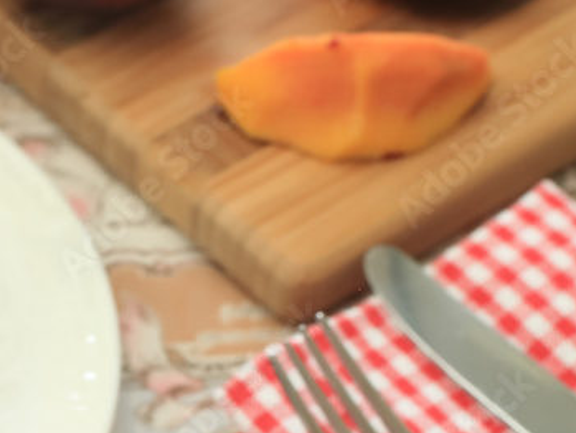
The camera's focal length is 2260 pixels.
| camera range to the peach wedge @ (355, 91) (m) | 0.558 |
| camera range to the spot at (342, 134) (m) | 0.562 |
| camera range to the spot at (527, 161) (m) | 0.568 |
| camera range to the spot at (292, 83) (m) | 0.563 |
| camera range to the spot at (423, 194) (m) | 0.557 |
